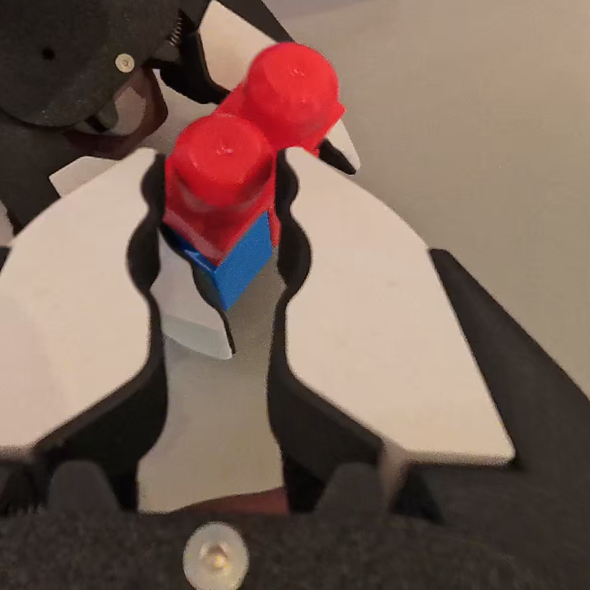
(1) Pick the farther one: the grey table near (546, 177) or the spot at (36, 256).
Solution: I'd go with the grey table near (546, 177).
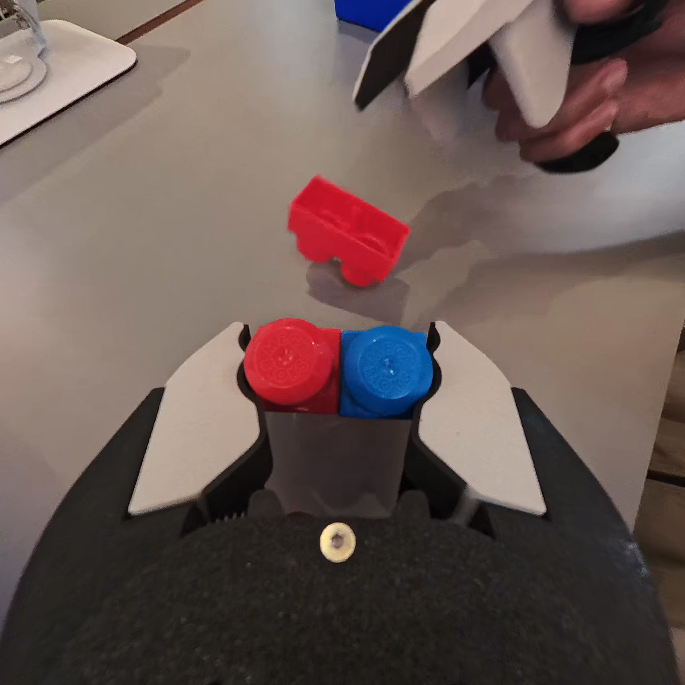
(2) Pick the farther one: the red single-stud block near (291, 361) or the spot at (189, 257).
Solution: I'd go with the spot at (189, 257).
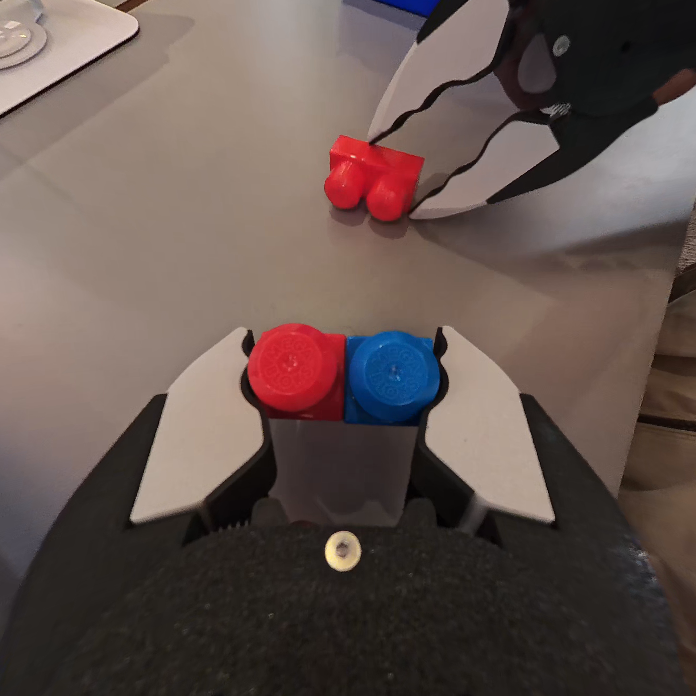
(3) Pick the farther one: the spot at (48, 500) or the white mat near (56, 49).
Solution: I'd go with the white mat near (56, 49).
